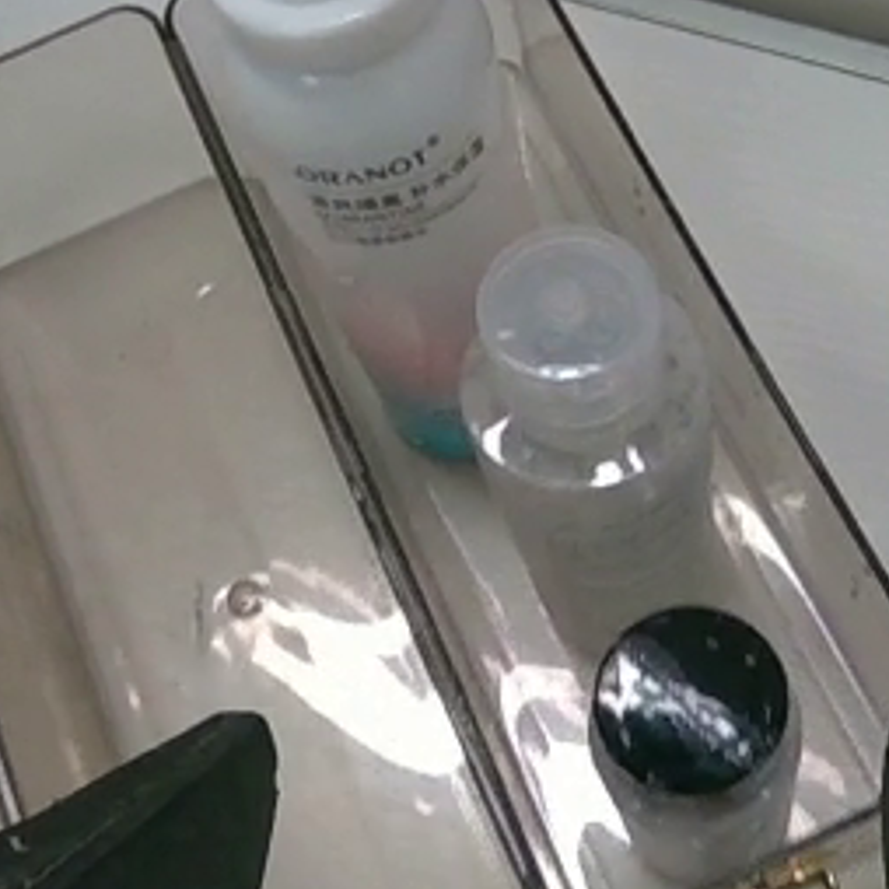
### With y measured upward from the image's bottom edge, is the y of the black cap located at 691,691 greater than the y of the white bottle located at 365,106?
No.

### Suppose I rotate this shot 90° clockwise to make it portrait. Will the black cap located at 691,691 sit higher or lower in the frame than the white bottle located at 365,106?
Lower.

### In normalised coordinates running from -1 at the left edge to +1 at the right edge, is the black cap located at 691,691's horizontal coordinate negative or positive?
Positive.

